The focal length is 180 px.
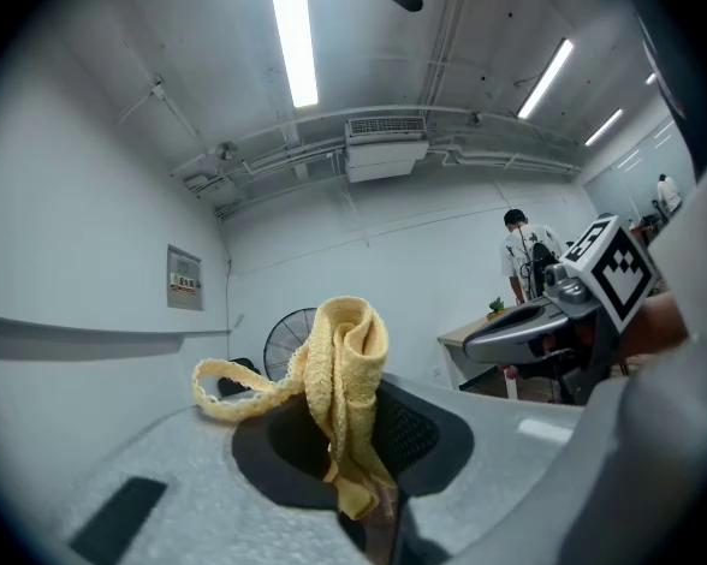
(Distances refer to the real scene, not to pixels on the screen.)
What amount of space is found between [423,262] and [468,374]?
1.477 metres

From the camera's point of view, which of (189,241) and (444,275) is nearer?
(189,241)

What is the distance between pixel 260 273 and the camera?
2044 millimetres

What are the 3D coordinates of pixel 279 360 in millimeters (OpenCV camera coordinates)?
(-563, 593, 1263)

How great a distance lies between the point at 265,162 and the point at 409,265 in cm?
203.1

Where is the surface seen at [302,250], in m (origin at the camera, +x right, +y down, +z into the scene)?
(-0.611, -0.384, 2.113)

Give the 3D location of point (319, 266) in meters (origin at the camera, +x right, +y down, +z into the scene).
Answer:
(-0.398, -0.190, 2.081)

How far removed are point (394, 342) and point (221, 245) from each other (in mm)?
2429

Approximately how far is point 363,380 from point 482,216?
3068 millimetres

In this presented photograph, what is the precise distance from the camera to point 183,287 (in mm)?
1255

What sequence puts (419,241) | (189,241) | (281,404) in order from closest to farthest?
(281,404) < (189,241) < (419,241)

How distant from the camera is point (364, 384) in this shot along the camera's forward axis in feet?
0.263

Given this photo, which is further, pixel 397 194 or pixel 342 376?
pixel 397 194

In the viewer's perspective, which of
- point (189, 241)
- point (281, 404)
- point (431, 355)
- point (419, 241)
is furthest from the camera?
point (419, 241)

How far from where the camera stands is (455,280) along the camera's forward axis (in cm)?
208.5

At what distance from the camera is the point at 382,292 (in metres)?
2.038

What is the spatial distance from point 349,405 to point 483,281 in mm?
2639

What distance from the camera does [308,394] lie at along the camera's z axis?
0.080m

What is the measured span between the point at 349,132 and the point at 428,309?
207.7 centimetres

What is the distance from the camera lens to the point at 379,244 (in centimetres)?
215.1

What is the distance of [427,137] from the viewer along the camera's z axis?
5.780 ft

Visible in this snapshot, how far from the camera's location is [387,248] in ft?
7.039

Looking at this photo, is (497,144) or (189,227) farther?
(497,144)
